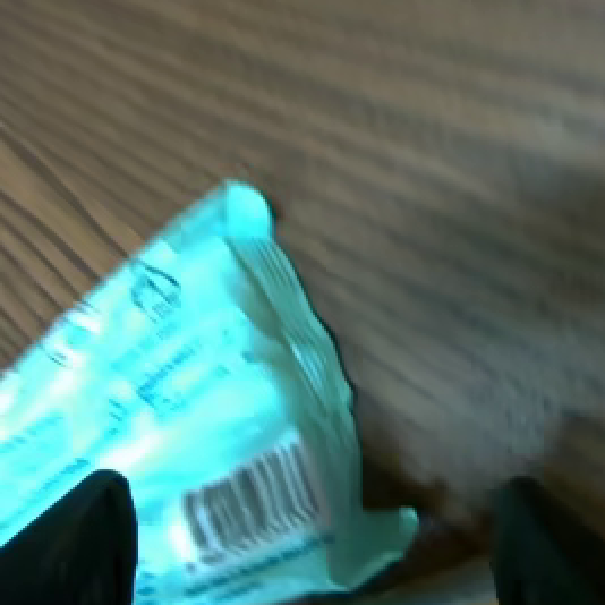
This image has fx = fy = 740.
Operator: In a right-to-left scan of the image, is the packet at pixel (177, 388) met after or before the midpoint?
Robot: after
Operator: A scan reads the image's pixels row by row starting from the top. Which does it reach first, the barcode or the packet at pixel (177, 388)?
Robot: the packet
